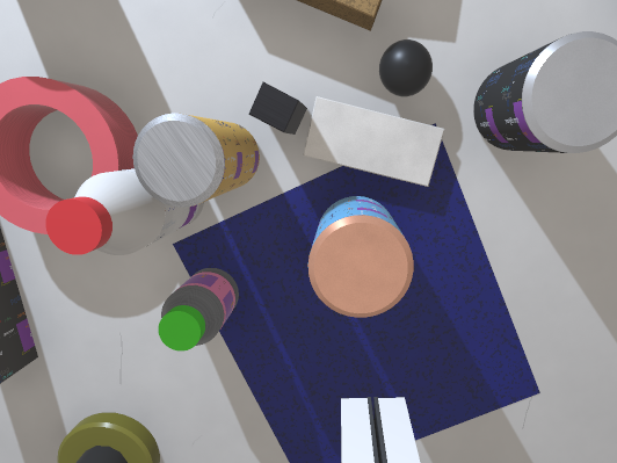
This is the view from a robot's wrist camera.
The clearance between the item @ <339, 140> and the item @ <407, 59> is 15 mm.
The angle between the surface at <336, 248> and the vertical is 90 deg.
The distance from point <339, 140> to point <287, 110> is 72 mm.
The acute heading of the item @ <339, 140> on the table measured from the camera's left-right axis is 13 deg.
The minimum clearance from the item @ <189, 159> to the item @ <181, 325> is 70 mm.
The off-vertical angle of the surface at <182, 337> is 90 deg.
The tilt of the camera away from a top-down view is 10 deg.
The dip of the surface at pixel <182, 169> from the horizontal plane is 0 deg.
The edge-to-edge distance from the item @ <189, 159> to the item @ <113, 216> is 6 mm.
